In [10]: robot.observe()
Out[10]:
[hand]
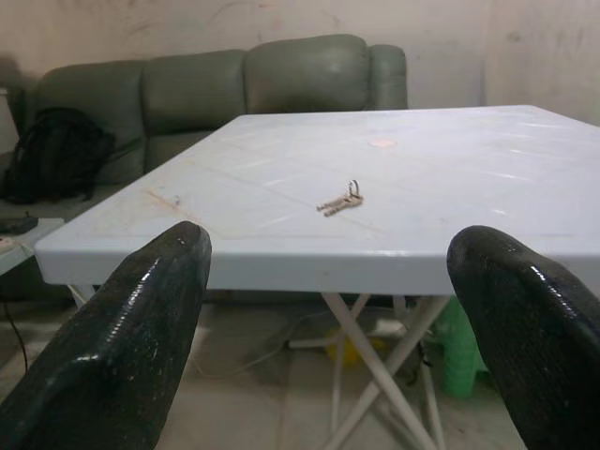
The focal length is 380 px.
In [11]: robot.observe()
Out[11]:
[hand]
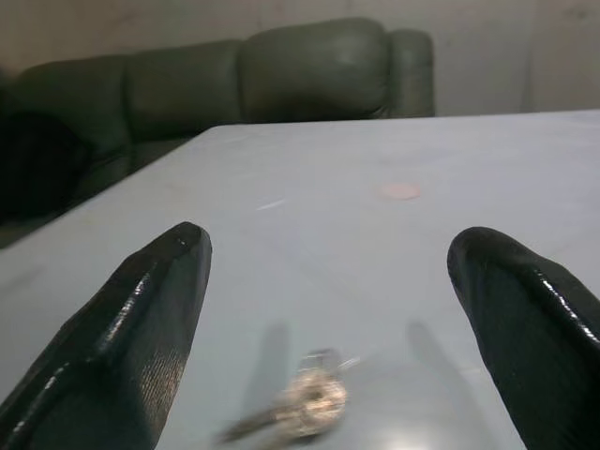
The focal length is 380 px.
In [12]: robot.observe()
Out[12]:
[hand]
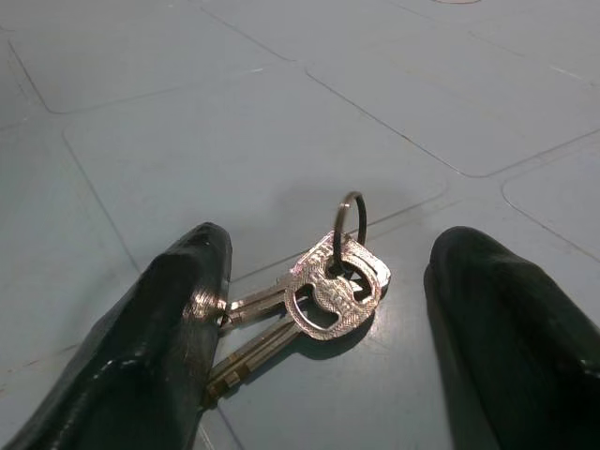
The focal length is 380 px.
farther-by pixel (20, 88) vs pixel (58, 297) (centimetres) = 7.6
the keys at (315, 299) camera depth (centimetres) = 9.4
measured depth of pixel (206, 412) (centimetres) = 8.1
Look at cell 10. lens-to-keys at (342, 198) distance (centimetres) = 43.6
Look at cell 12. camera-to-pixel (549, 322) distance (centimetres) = 6.2
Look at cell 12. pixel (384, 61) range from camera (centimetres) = 19.5
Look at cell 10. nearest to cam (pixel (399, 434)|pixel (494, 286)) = pixel (494, 286)
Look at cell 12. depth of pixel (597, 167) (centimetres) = 13.7
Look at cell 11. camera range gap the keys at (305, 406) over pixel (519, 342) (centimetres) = 10.9
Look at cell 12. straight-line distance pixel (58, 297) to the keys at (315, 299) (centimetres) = 6.5
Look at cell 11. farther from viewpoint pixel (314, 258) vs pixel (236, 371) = pixel (314, 258)
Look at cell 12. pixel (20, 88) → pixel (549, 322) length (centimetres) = 21.4
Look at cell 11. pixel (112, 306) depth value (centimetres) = 6.3
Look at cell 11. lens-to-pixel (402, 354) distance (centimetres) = 20.4
